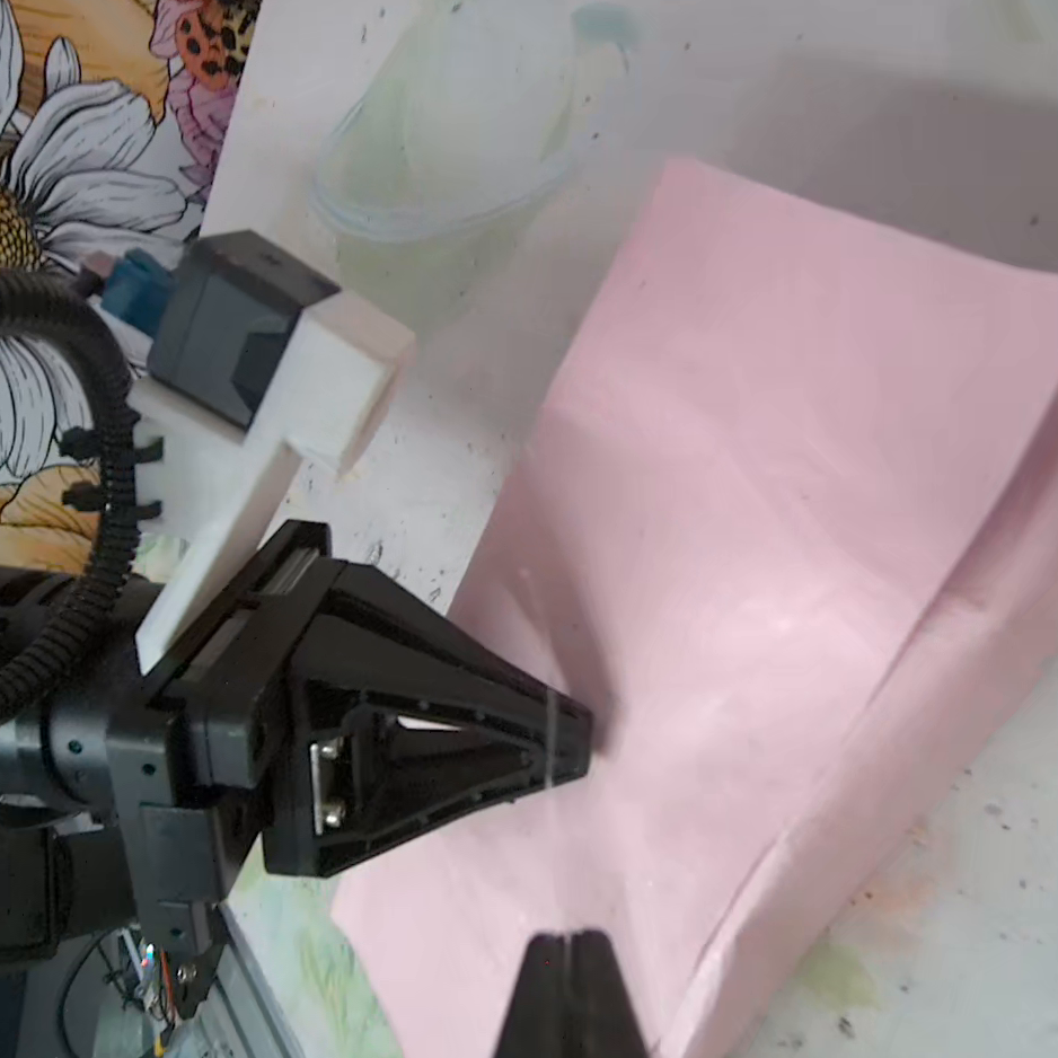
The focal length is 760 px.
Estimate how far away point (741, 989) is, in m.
0.185
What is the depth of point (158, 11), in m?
0.606
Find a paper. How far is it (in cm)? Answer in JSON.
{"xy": [809, 377], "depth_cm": 18.0}
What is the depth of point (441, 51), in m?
0.428
